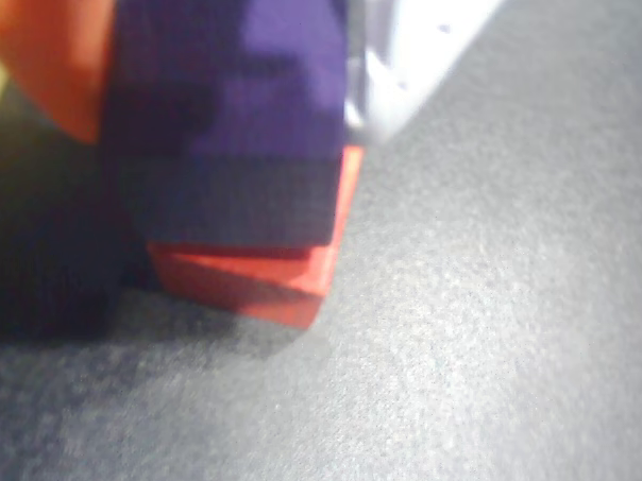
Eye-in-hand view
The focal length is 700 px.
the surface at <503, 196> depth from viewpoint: 114 millimetres.
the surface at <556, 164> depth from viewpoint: 119 millimetres.
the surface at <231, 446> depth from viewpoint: 91 millimetres.
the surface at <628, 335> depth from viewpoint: 108 millimetres.
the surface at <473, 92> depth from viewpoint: 123 millimetres.
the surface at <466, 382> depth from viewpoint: 100 millimetres.
